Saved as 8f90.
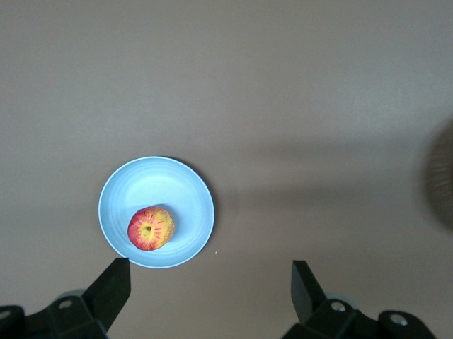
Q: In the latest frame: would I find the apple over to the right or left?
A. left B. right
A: A
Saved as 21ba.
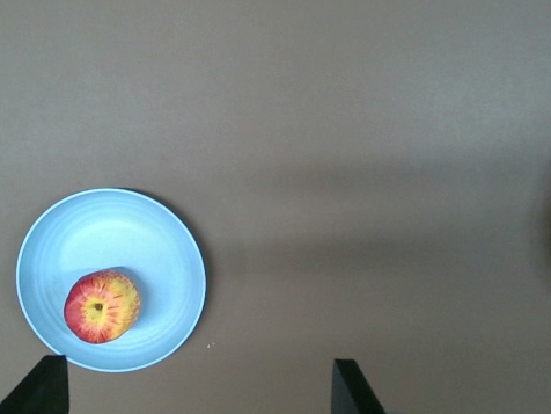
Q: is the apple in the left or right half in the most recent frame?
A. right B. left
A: B
